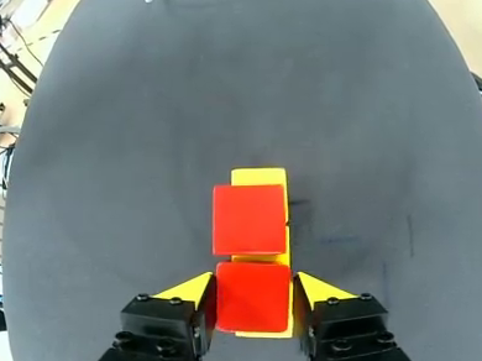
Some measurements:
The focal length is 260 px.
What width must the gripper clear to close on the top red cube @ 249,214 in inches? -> 1.2 inches
